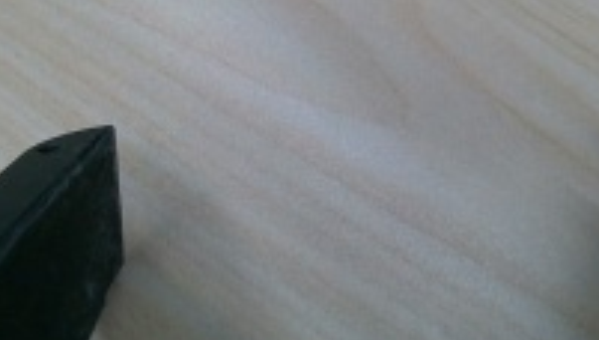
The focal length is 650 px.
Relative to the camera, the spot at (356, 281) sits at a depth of 10cm.
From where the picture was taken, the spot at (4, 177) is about 7cm away.
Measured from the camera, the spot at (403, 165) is 11cm away.
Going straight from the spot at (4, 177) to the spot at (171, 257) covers 4cm.
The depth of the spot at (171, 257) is 10cm.
